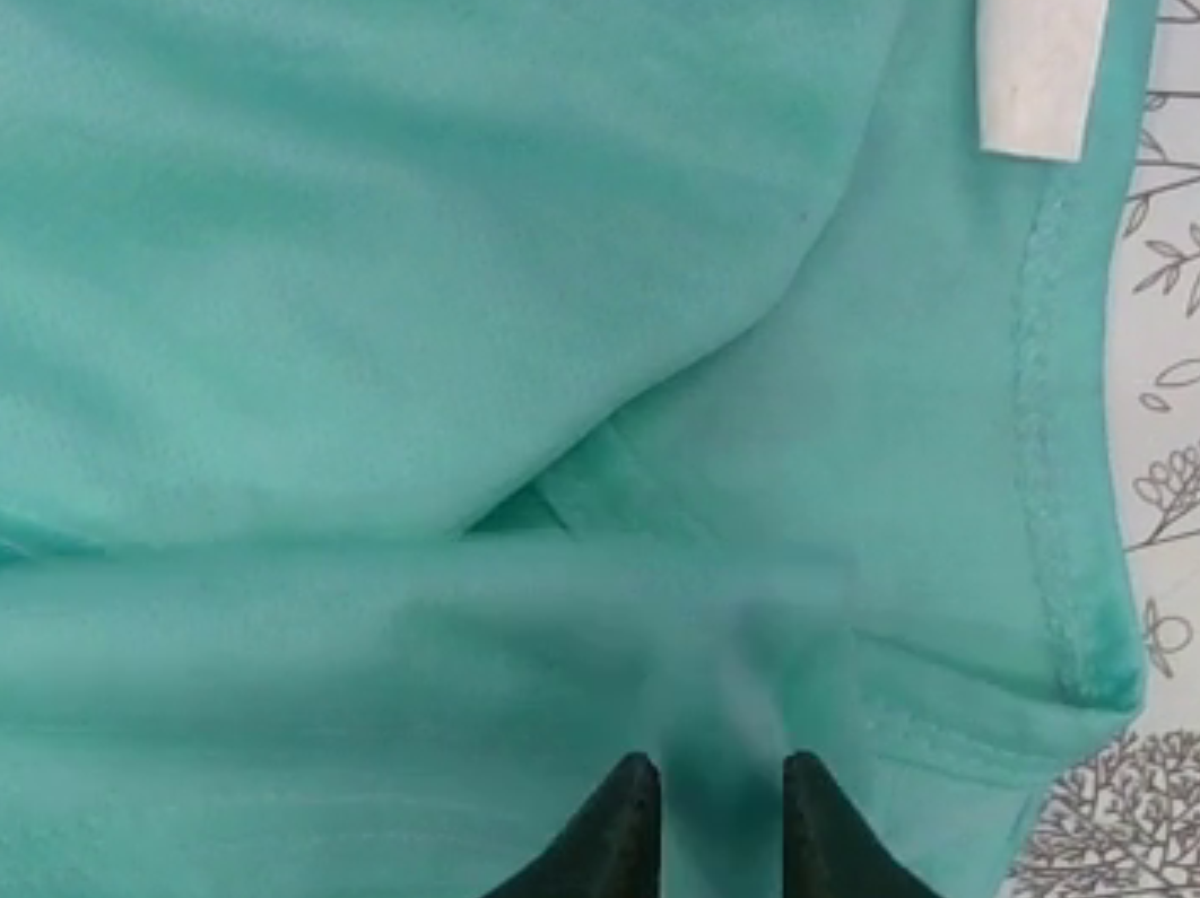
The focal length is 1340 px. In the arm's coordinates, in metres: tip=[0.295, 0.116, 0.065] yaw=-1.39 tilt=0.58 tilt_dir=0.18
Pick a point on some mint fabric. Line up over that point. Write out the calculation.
Mint fabric: pixel (347, 316)
Going straight down, the gripper lands at: (720, 695)
Offset right in the image ≈ -0.048 m
Offset up in the image ≈ 0.048 m
Image right, in the arm's axes = (cos(yaw), sin(yaw)) = (cos(-1.39), sin(-1.39)) = (0.180, -0.984)
Image up, in the arm's axes = (-sin(yaw), cos(yaw)) = (0.984, 0.180)
Move = offset right × image right + offset up × image up = -0.048 × (0.180, -0.984) + 0.048 × (0.984, 0.180) = (0.039, 0.056) m
Target = tip + move = (0.295, 0.116) + (0.039, 0.056) = (0.334, 0.172) m
Distance to move = √(0.039² + 0.056²) = 0.068 m
Lined up already (within 0.02 m)? 0.068 ≥ 0.02, so no
